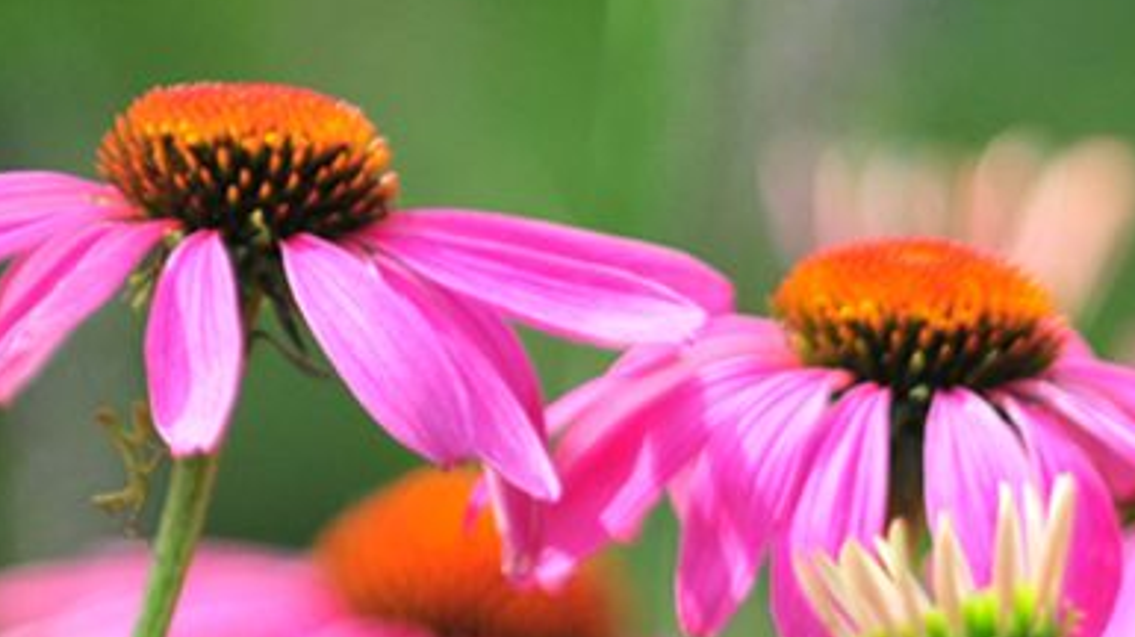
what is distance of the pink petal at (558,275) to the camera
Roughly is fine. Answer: 53 centimeters
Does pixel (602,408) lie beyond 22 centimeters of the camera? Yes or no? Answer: yes
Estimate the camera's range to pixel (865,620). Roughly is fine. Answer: 45 centimeters
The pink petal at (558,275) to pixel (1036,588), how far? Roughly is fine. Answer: 10 centimeters
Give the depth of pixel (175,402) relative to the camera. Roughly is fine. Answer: 49 centimeters
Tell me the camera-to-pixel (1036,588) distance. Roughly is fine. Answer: 44 centimeters
